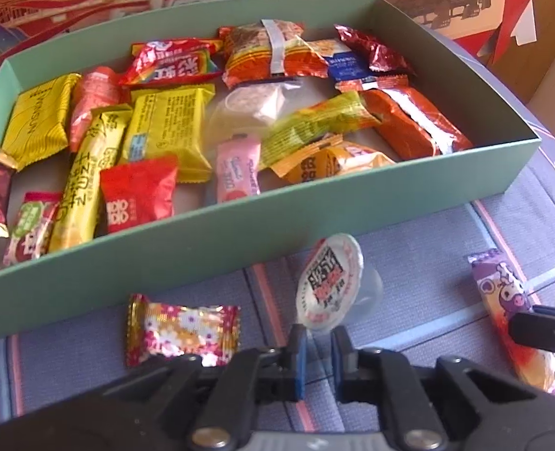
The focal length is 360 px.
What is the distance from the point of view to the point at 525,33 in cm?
59.7

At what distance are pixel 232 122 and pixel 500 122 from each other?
195 mm

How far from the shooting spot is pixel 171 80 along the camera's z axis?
0.255m

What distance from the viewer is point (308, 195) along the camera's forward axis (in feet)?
0.519

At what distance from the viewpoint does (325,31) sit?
0.334 meters

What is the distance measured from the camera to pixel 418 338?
17.4cm

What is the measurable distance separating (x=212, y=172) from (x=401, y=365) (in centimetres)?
16.2

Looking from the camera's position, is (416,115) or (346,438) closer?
(346,438)

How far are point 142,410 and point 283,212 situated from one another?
11.1cm

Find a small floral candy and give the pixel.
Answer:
(182, 335)

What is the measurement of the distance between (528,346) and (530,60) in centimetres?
122.3

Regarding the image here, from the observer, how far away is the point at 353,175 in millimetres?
158

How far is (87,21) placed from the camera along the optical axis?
0.266 metres

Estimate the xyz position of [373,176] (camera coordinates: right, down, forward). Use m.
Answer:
(0.045, -0.023, 0.163)

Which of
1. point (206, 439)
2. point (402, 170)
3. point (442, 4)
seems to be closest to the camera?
point (206, 439)

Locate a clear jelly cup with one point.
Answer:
(332, 287)

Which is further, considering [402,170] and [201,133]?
[201,133]

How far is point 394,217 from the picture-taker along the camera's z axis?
20.6 cm

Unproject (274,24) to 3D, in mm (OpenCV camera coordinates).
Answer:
(-6, -168, 269)
